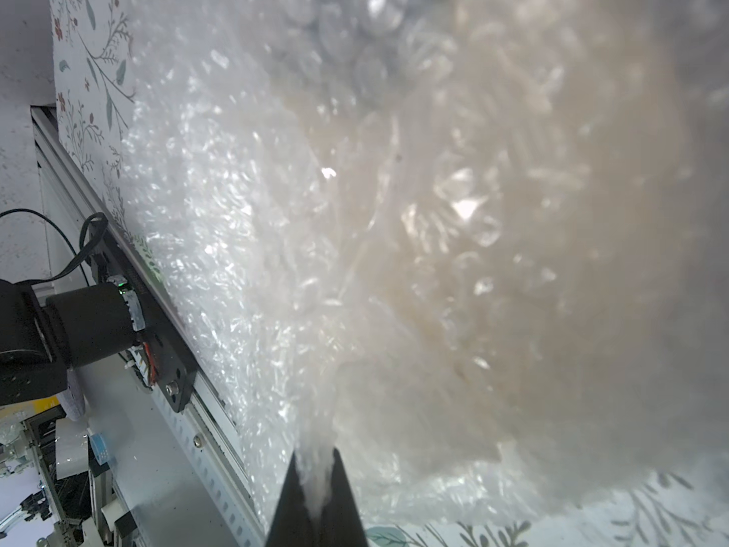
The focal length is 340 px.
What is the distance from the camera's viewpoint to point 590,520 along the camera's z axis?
122 mm

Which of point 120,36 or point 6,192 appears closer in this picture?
point 120,36

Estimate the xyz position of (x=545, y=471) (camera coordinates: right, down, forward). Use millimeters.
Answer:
(60, 63, 125)

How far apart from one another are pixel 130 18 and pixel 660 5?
0.278 metres

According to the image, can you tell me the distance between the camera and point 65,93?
30.3 cm

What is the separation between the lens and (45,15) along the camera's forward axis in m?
0.346

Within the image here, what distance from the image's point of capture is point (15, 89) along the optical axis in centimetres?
36.1

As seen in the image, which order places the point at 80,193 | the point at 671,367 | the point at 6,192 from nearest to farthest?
the point at 671,367, the point at 80,193, the point at 6,192

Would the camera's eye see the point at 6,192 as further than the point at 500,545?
Yes

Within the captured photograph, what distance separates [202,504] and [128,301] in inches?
8.07

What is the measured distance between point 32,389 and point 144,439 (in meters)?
0.214

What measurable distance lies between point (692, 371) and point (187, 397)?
1.019ft

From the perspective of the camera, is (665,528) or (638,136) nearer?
(638,136)

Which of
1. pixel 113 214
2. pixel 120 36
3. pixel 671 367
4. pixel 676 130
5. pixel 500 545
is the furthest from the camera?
pixel 113 214

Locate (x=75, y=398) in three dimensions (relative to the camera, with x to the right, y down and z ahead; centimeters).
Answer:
(-51.1, 20.7, 52.4)

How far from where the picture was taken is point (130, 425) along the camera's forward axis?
16.36 inches

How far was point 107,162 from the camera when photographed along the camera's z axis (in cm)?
27.7

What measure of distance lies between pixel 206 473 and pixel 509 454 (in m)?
0.280

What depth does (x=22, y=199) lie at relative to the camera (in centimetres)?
42.7

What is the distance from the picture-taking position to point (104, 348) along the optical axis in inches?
10.16

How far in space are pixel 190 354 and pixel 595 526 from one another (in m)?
0.260

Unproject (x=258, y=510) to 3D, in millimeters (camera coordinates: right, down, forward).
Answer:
(-83, 171, 248)

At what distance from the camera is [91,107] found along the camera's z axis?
0.902 feet
